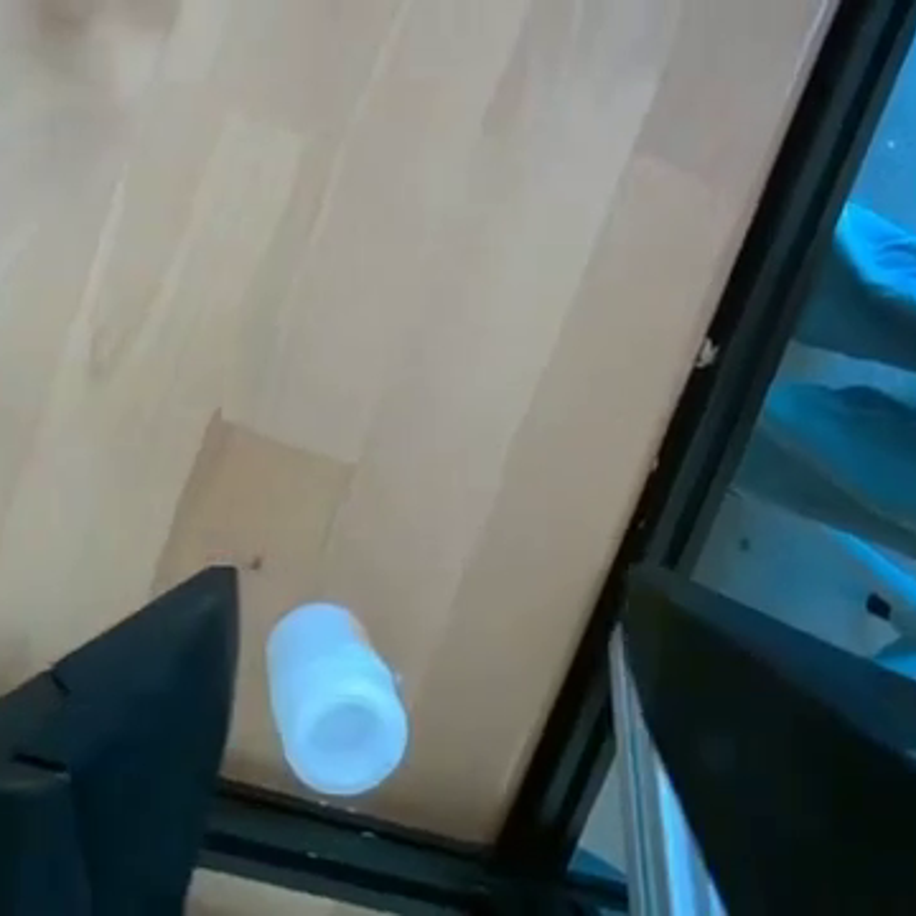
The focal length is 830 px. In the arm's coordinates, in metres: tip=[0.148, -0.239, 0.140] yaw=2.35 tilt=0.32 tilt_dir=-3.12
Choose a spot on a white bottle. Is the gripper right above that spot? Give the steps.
White bottle: pixel (334, 700)
Spot straight below the gripper: (276, 471)
Error right in the picture: about 0.007 m
Error up in the picture: about -0.052 m
Picture right, in the arm's axes = (cos(yaw), sin(yaw)) = (cos(2.35), sin(2.35)) = (-0.703, 0.711)
Picture up, in the arm's axes = (-sin(yaw), cos(yaw)) = (-0.711, -0.703)
Move = error right * picture right + error up * picture up = 0.007 * (-0.703, 0.711) + (-0.052) * (-0.711, -0.703) = (0.032, 0.042) m
Target = tip + move = (0.148, -0.239) + (0.032, 0.042) = (0.180, -0.197) m
Length of the move = sqrt(0.032^2 + 0.042^2) = 0.053 m
Lined up (within 0.02 m)? 0.053 >= 0.02, so no
